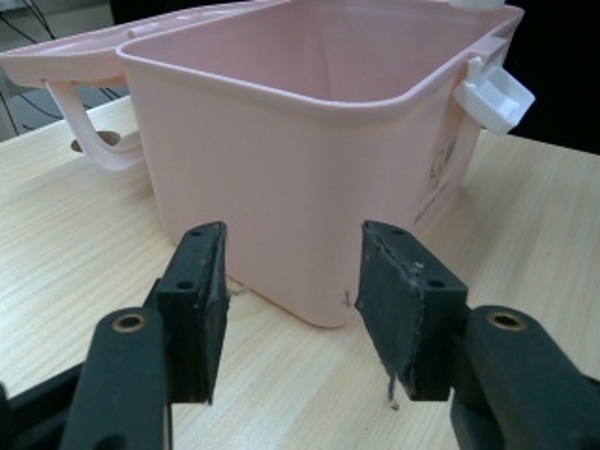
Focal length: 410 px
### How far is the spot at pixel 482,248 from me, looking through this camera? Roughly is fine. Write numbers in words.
Two hundred eighty-two millimetres.

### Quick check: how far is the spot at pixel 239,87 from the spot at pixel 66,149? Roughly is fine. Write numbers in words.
Three hundred eleven millimetres.

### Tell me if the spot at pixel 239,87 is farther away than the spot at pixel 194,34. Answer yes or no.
No.

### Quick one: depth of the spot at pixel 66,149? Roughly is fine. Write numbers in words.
Three hundred eighty-five millimetres.

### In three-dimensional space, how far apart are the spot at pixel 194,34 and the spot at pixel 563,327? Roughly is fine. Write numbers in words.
Two hundred sixty-eight millimetres.

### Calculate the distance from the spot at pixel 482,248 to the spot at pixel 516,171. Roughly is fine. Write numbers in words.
One hundred twenty-one millimetres.

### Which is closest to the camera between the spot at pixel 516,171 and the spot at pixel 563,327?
The spot at pixel 563,327.

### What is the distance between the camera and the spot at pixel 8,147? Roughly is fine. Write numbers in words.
Three hundred eighty-five millimetres.

